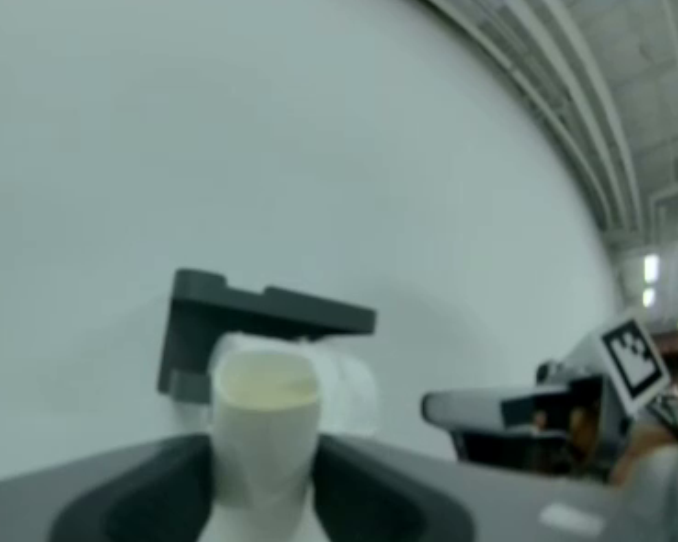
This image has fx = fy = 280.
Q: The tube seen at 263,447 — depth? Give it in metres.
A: 0.072
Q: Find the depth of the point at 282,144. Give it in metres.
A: 0.342
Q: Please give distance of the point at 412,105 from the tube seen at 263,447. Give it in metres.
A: 0.659
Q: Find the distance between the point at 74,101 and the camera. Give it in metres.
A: 0.201
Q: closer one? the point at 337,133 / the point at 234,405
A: point at 234,405
